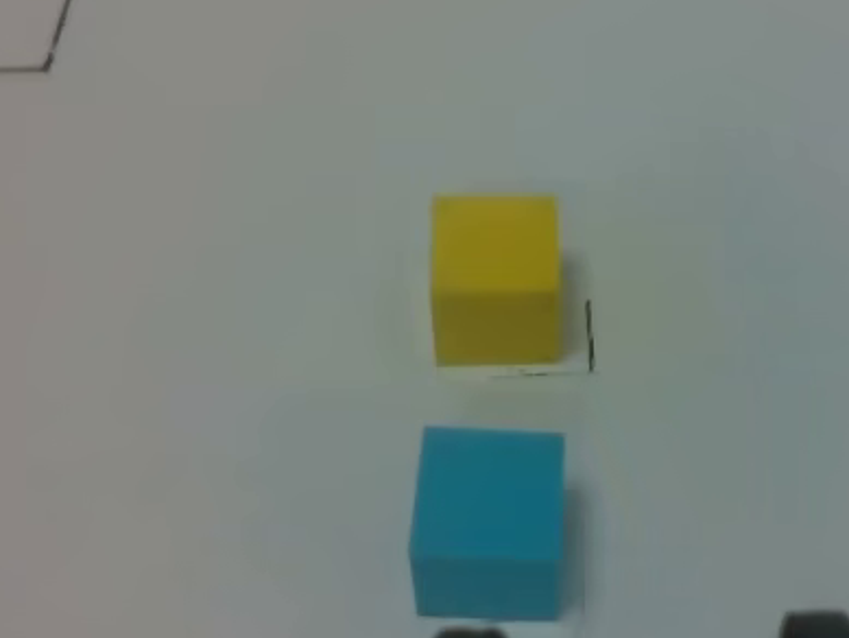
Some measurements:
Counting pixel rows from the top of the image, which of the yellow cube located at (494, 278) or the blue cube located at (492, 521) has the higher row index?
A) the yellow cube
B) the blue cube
B) the blue cube
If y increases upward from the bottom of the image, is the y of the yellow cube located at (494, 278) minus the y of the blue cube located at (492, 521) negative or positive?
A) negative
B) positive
B) positive
